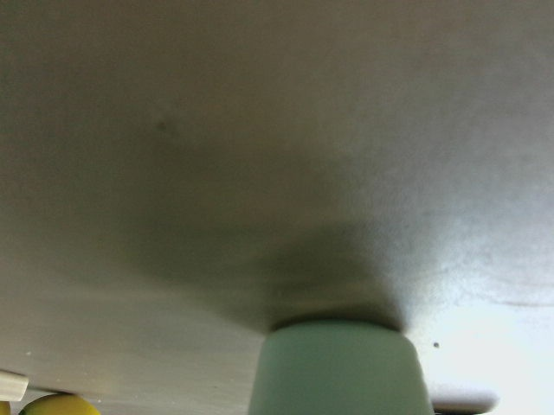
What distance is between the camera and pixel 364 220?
7.8 cm

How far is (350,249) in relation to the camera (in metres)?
0.089

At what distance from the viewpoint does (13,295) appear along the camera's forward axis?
0.130m

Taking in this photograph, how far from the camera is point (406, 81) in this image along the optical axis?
49 millimetres

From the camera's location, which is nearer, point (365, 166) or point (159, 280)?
point (365, 166)

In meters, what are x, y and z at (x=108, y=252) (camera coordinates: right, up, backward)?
(-0.041, -0.011, -0.097)

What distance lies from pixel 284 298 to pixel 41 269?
68 mm

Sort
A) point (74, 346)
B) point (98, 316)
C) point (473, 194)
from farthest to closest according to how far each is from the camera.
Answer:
1. point (74, 346)
2. point (98, 316)
3. point (473, 194)

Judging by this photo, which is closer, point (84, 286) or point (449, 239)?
point (449, 239)

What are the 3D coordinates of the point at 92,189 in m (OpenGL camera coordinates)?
(-0.034, 0.003, -0.073)

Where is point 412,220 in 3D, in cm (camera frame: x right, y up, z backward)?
(2.6, -0.3, -7.7)

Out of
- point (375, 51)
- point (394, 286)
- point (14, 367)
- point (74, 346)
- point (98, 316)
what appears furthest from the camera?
point (14, 367)

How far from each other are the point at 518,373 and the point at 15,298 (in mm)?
222

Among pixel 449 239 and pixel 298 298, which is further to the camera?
pixel 298 298

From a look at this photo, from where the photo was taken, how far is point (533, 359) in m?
0.169

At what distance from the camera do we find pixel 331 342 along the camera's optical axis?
12.9cm

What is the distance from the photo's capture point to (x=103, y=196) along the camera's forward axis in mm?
75

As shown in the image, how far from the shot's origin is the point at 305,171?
6.5 cm

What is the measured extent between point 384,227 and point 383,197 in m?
0.011

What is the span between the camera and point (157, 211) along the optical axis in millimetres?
79

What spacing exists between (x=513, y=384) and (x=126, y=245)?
0.233 meters

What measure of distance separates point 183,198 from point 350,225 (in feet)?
0.108

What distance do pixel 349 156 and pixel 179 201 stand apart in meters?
0.033
